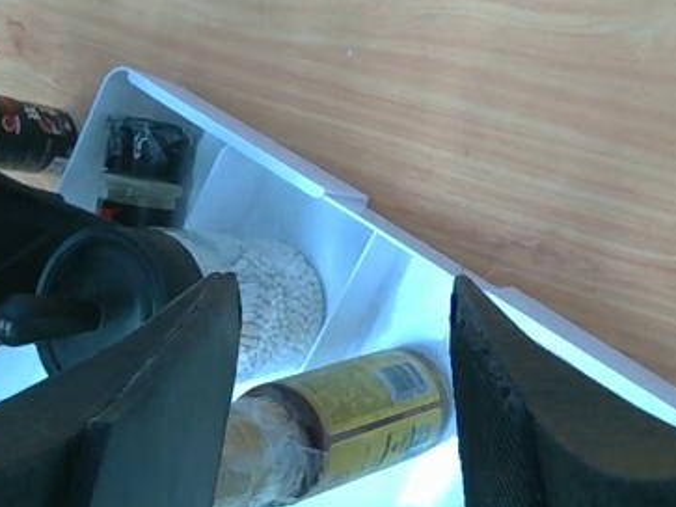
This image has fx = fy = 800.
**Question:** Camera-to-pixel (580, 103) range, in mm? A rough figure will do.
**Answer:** 315 millimeters

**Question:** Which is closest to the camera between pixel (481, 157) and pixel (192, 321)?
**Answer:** pixel (192, 321)

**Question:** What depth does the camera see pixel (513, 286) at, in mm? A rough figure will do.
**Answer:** 328 millimeters

